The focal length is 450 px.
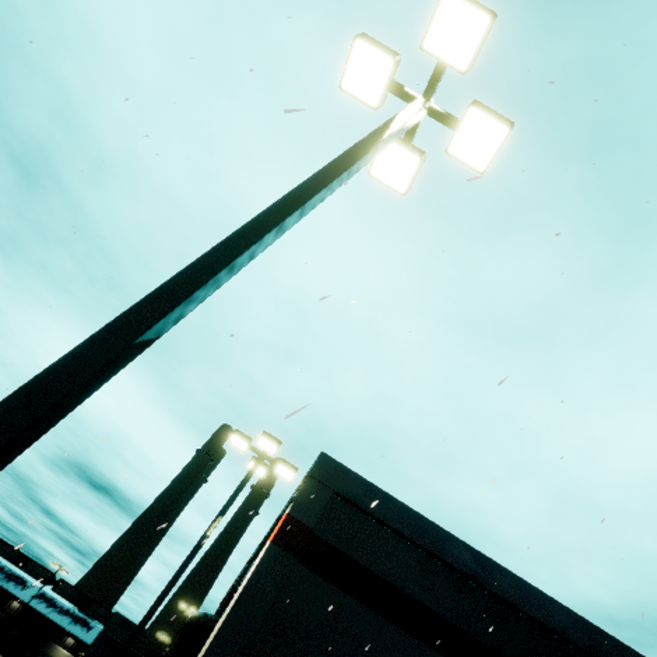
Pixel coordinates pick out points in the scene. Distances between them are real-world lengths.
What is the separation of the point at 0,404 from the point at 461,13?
6.31m

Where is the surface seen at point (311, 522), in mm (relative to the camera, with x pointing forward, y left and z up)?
(13088, 528, -5944)

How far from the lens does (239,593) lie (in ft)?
36.9

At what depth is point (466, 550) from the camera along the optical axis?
45.7 ft

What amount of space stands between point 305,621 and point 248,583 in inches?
74.4

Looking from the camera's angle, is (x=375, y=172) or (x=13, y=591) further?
(x=13, y=591)

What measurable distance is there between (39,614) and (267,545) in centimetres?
7261

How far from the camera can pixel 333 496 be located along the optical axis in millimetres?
14070

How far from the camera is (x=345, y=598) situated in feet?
39.7

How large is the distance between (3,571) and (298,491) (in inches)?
2873

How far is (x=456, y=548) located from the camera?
13.9 metres

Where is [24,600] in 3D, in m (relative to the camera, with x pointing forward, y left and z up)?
(57.88, 40.97, -36.85)

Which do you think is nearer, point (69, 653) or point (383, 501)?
point (383, 501)

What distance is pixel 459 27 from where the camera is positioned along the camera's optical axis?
5.82 metres

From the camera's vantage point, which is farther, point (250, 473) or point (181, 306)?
point (250, 473)

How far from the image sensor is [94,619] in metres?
64.8

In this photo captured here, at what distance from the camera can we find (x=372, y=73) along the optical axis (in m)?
6.55

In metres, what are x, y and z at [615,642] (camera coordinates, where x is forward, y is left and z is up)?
(13.36, -9.41, -10.29)

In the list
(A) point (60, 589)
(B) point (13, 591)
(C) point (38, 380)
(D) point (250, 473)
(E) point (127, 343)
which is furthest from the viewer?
(A) point (60, 589)

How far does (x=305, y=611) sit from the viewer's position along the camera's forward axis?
38.0 feet

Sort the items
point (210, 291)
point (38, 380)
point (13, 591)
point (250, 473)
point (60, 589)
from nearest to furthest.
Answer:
point (38, 380)
point (210, 291)
point (250, 473)
point (13, 591)
point (60, 589)

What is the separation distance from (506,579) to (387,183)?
13.2 meters

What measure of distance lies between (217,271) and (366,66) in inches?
194
